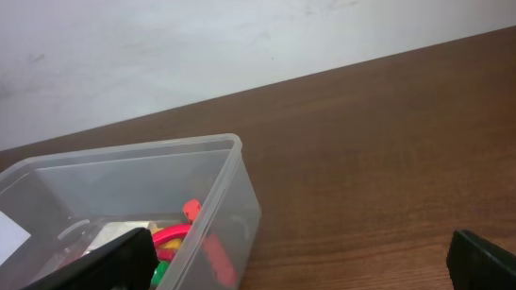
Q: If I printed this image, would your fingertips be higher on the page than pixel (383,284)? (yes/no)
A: yes
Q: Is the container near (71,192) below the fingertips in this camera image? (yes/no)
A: no
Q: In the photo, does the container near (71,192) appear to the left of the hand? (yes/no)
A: yes
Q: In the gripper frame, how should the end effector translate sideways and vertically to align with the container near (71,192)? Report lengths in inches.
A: 11.5 in left; 6.4 in down
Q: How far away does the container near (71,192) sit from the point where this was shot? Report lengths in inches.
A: 15.3 in
